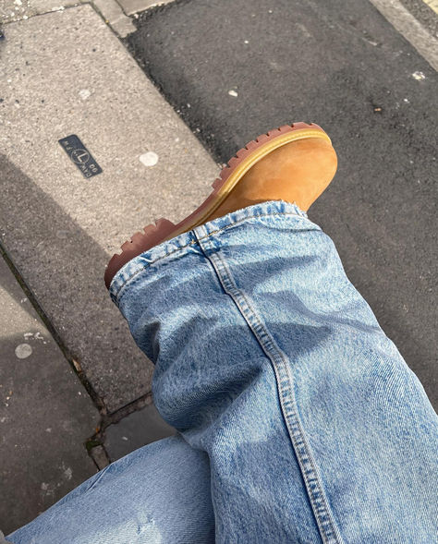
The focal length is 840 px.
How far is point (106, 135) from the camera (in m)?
1.25
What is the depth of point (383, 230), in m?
1.27
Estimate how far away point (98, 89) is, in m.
1.30
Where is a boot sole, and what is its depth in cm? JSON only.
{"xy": [217, 193], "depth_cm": 96.2}
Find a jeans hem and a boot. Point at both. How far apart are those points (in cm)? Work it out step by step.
Jeans hem: pixel (192, 239), depth ≈ 81.8 cm
Boot: pixel (250, 184), depth ≈ 95.7 cm
Difference across the image ≈ 9.3 cm
Depth difference = 95.7 - 81.8 = 13.9 cm
Distance = √(difference across the image² + depth difference²) = √(9.3² + 13.9²) = 16.7 cm
